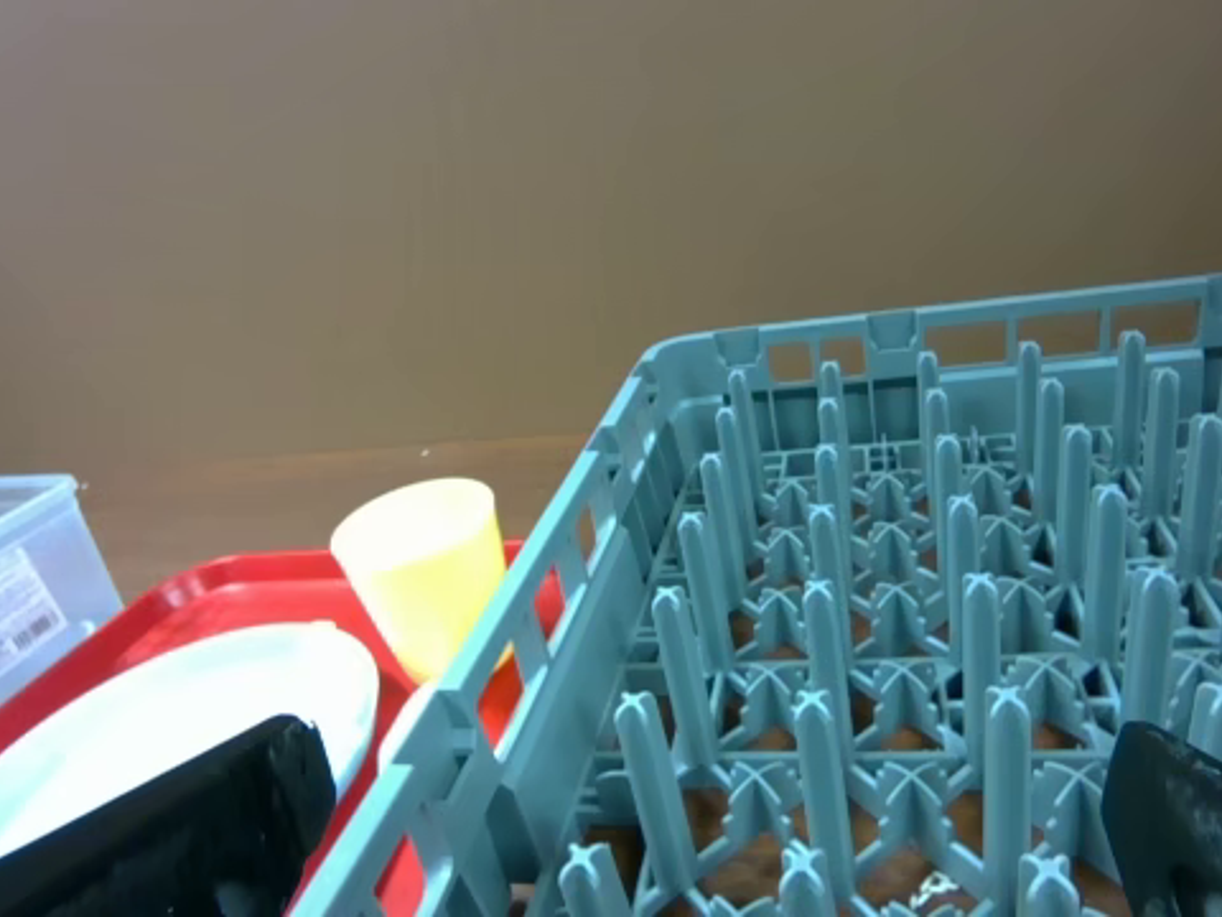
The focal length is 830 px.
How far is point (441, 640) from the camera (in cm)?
37.8
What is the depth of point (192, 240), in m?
0.677
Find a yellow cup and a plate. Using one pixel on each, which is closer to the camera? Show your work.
Yellow cup: at (426, 574), depth ≈ 35.8 cm
Plate: at (159, 739), depth ≈ 39.5 cm
Depths: 35.8 < 39.5
Closer to the camera: yellow cup
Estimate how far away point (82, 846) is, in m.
0.062
